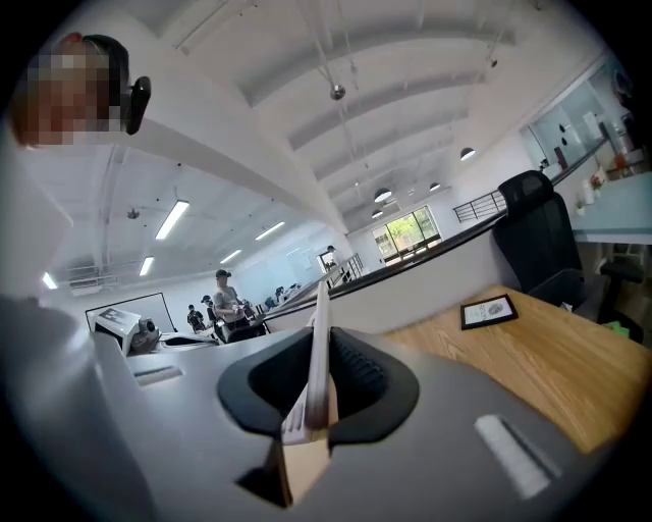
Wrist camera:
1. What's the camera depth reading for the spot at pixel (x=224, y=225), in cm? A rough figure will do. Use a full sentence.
The z-distance from the camera to the spot at pixel (x=224, y=225) is 463cm.
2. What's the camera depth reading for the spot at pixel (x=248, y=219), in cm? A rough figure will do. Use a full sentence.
The z-distance from the camera to the spot at pixel (x=248, y=219) is 503cm.
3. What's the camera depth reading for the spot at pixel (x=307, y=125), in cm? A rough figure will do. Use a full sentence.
The z-distance from the camera to the spot at pixel (x=307, y=125) is 259cm.
